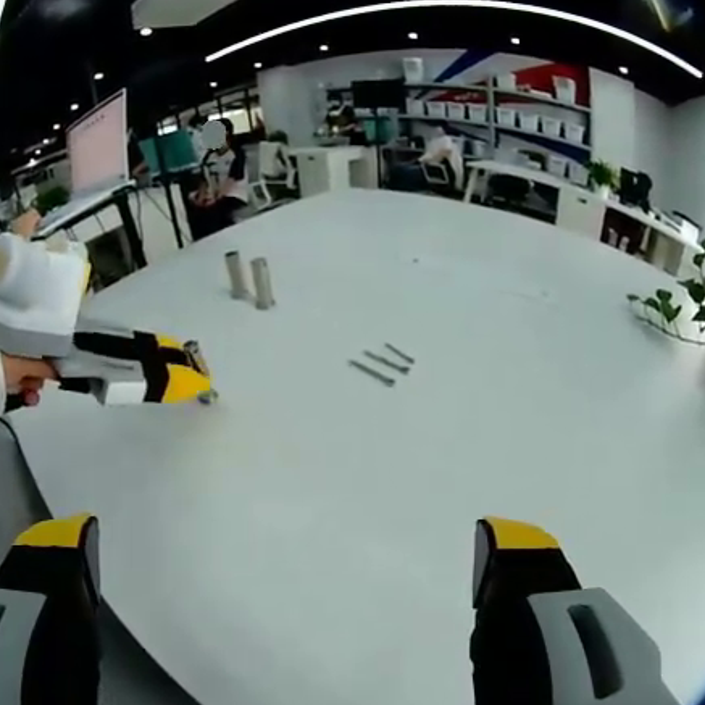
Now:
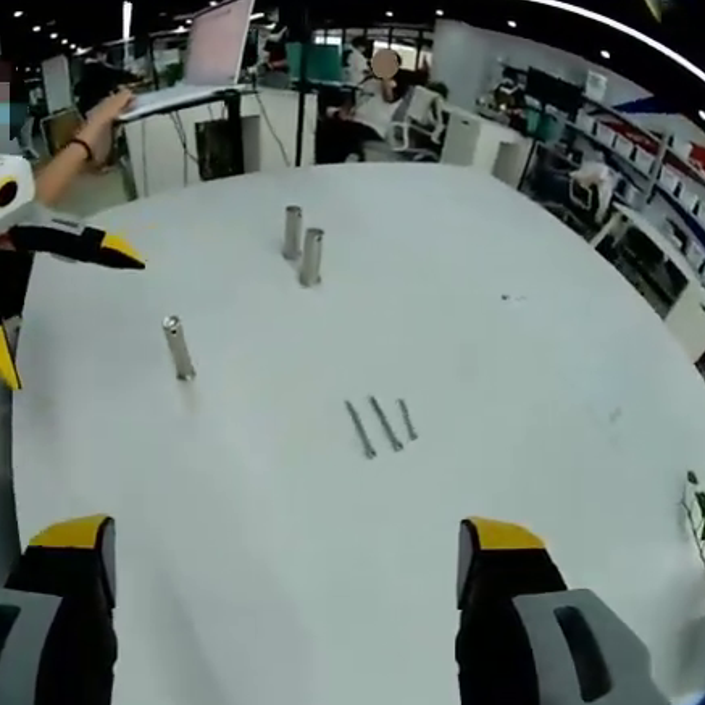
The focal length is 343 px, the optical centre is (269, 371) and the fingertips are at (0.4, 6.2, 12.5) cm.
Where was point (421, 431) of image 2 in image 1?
[415, 356]
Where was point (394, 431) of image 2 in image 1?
[396, 363]
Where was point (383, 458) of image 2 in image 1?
[400, 383]
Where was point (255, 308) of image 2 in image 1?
[236, 336]
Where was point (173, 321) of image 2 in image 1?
[190, 346]
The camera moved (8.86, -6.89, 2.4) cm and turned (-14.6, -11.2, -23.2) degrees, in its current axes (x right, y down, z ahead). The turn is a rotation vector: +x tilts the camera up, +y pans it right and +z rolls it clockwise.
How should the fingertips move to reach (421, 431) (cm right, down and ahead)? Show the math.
In image 1: (415, 356)
Lens distortion: small
Corrected for the turn = (415, 356) rotated by (14.6, 11.2, 23.2) degrees = (517, 344)
Shift in x = 517 − 421 = 96 px
Pixels from centre = 517 − 269 = 248 px
Depth = (focal length × move right − pixels from centre × move ahead) / shift = (343 × 8.86 − 248 × 2.4) / 96 = (3038.98 − 595.2) / 96 = 2443.78 / 96 = 25.5 cm
Right of the camera ≈ 12.2 cm
Down from the camera ≈ 4.8 cm
From the fingertips = (right, down, depth) − fingertips = (12.2, 4.8, 25.5) − (0.4, 6.2, 12.5) = (11.8, -1.4, 13.0) cm
Would the fingertips close on that exact spot? no
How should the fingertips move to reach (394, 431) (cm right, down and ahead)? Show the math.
In image 1: (396, 363)
Lens distortion: small
Corrected for the turn = (396, 363) rotated by (14.6, 11.2, 23.2) degrees = (492, 343)
Shift in x = 492 − 394 = 98 px
Pixels from centre = 492 − 269 = 223 px
Depth = (focal length × move right − pixels from centre × move ahead) / shift = (343 × 8.86 − 223 × 2.4) / 98 = (3038.98 − 535.2) / 98 = 2503.78 / 98 = 25.5 cm
Right of the camera ≈ 9.9 cm
Down from the camera ≈ 4.7 cm
From the fingertips = (right, down, depth) − fingertips = (9.9, 4.7, 25.5) − (0.4, 6.2, 12.5) = (9.5, -1.5, 13.0) cm
Would the fingertips close on that exact spot? no
